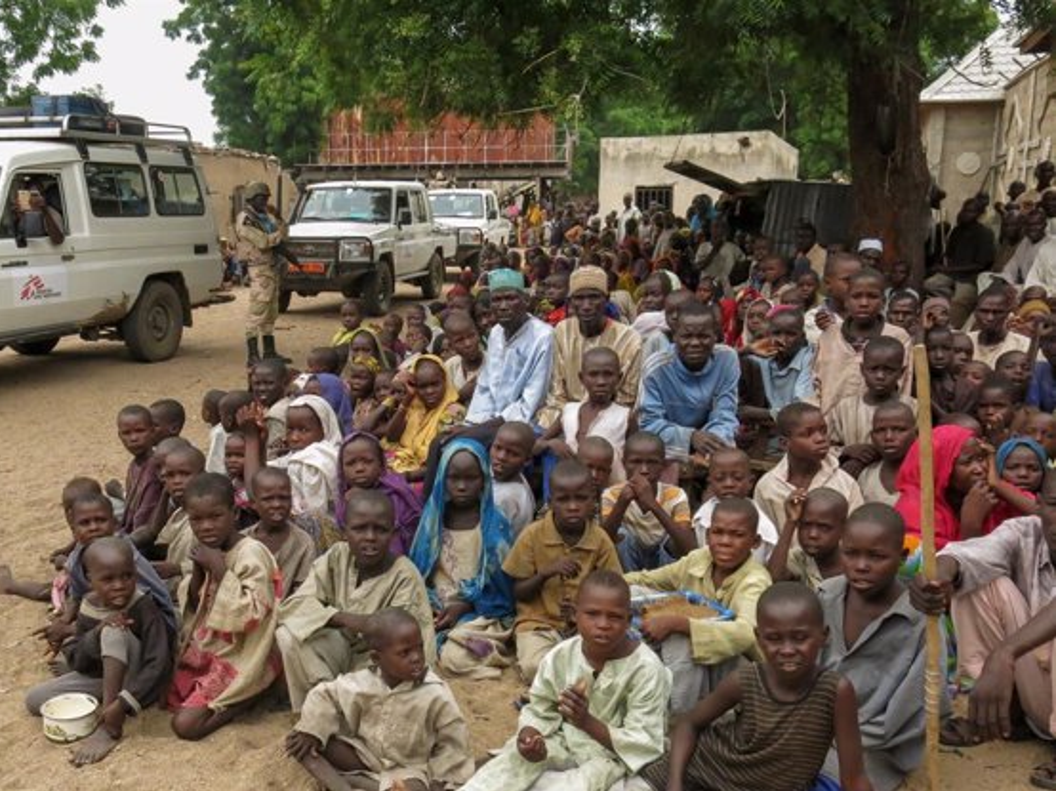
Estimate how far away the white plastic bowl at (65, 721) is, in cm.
364.9
